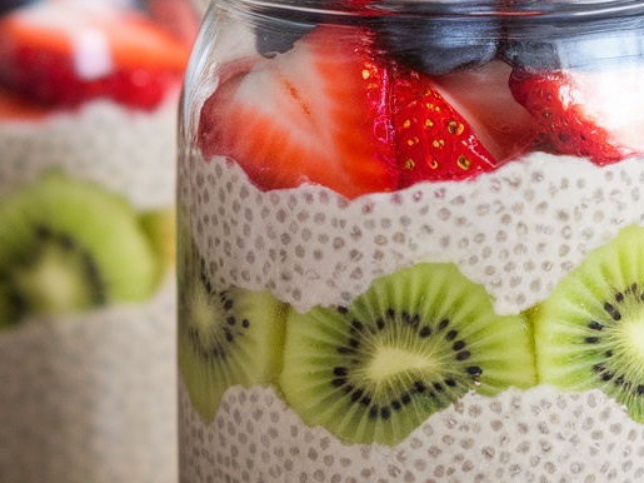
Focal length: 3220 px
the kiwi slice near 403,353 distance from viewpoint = 414 millimetres
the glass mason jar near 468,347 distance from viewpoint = 412 millimetres
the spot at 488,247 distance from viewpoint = 410 millimetres
